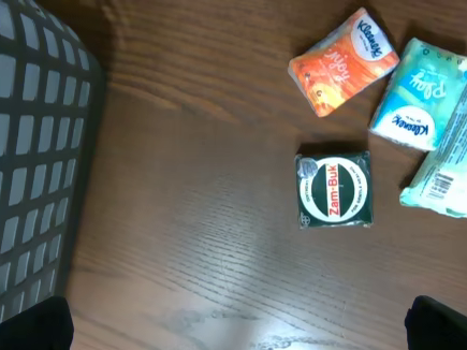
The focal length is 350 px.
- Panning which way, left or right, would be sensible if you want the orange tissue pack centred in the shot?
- right
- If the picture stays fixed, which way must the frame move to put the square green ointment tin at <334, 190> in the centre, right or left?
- right
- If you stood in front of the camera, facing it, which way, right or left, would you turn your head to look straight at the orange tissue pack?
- left
